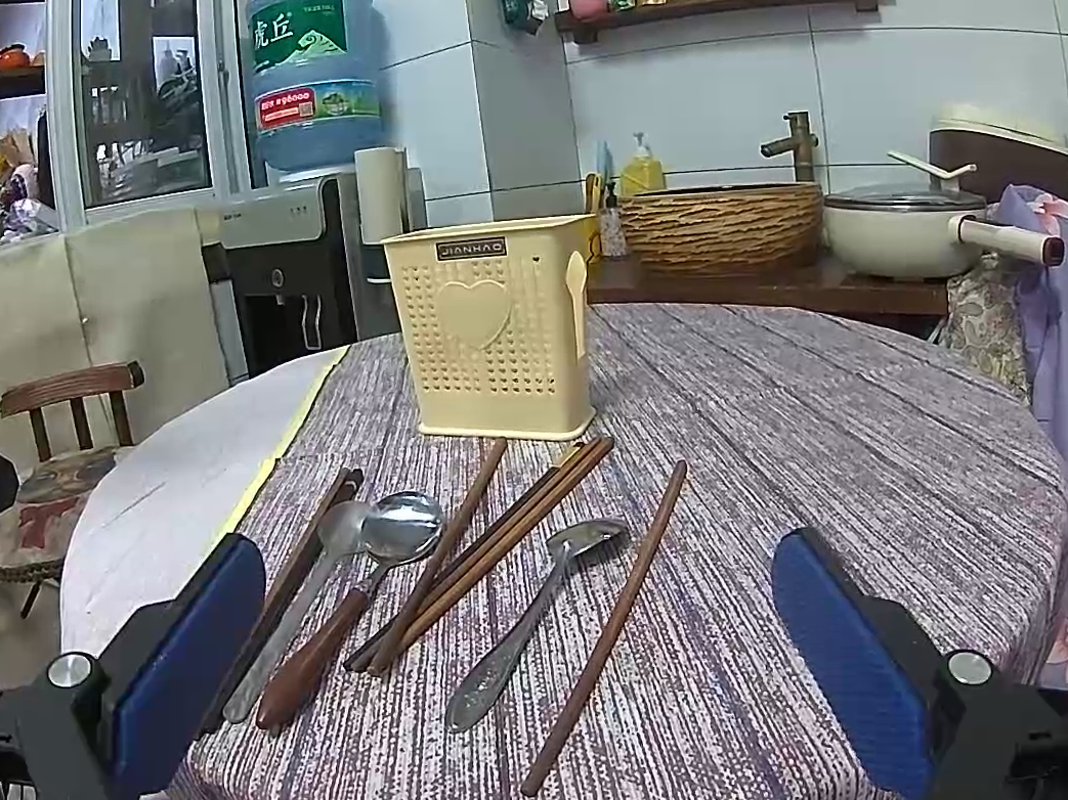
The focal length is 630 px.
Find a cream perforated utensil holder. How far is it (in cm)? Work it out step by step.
Pixel: (498, 340)
Endpoints: (405, 348), (586, 328)
Span in the image = sqrt((586 - 405)^2 + (348 - 328)^2) = 182 px
Actual span: about 13.7 cm
Depth = focal length * actual span / span in the image = 630 * 13.7 / 182 = 47.4 cm
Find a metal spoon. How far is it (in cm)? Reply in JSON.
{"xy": [495, 674], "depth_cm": 22.6}
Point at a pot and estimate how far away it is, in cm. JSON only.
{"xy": [907, 227], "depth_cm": 74.9}
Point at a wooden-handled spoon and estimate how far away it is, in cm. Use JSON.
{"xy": [359, 595], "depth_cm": 27.5}
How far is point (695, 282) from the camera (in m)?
0.978
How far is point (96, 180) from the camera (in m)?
0.979
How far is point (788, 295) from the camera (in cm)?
87.2
